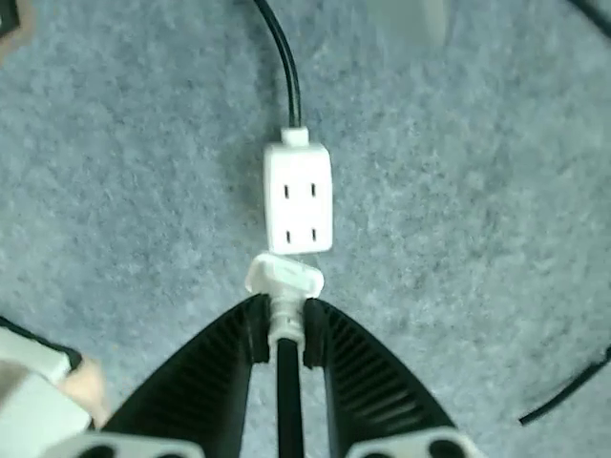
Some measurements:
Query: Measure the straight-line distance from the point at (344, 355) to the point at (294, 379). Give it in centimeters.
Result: 1.4
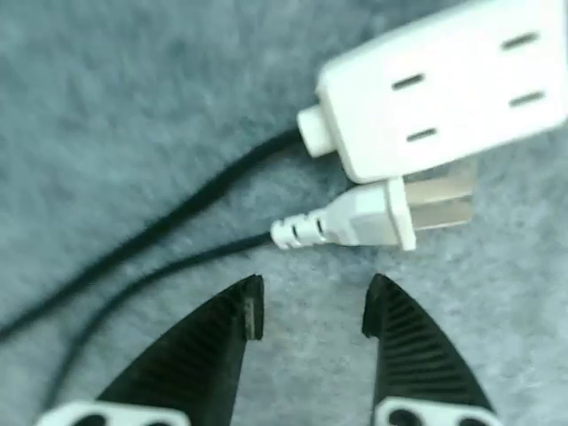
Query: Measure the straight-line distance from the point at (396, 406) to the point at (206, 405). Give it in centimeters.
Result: 3.7
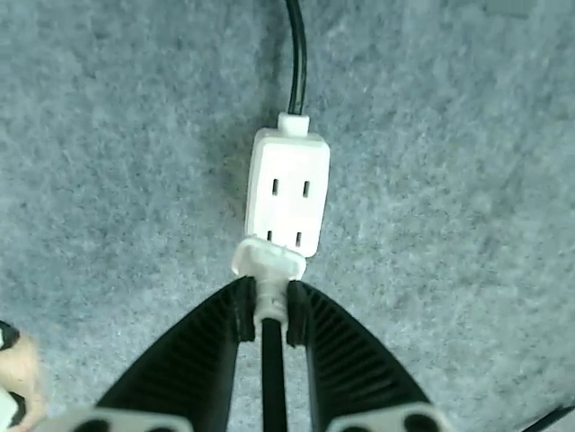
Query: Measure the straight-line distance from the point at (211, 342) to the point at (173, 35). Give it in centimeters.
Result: 11.1
